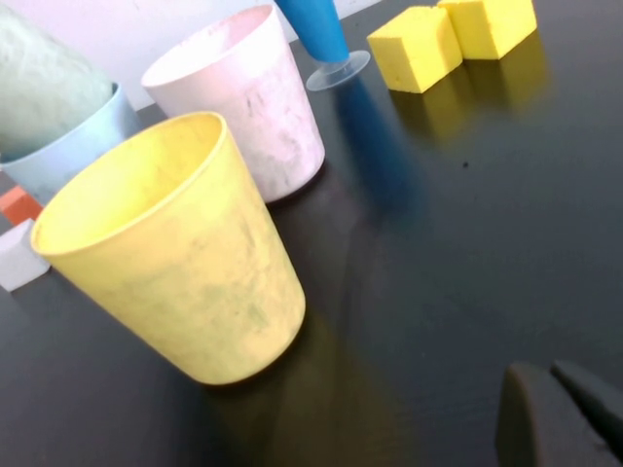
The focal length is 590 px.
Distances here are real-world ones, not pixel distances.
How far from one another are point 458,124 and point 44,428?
0.247m

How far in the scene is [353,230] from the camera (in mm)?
274

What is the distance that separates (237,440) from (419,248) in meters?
0.103

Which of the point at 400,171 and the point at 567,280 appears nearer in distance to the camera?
the point at 567,280

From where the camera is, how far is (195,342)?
0.215 meters

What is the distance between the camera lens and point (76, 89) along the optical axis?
30.0cm

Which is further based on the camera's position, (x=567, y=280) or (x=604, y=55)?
(x=604, y=55)

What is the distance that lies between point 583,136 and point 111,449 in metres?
0.230

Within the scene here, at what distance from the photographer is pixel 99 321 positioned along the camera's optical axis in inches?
12.52

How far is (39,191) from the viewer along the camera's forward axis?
31.4 centimetres

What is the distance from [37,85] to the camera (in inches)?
11.32

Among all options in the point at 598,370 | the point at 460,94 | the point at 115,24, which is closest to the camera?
the point at 598,370

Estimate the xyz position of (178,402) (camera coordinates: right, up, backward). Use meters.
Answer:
(-0.050, -0.065, -0.236)

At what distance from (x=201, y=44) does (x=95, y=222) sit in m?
0.157

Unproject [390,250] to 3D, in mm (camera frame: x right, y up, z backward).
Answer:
(37, -4, -248)

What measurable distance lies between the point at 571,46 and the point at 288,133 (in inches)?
6.22

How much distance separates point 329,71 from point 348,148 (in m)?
0.135

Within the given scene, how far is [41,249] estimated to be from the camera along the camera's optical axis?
0.641 feet

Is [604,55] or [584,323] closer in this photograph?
[584,323]

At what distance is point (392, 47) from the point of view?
35.8 cm

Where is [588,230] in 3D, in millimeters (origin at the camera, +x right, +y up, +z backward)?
(98, 4, -204)

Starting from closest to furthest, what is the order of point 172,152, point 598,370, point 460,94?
point 598,370
point 172,152
point 460,94

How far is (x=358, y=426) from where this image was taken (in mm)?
186
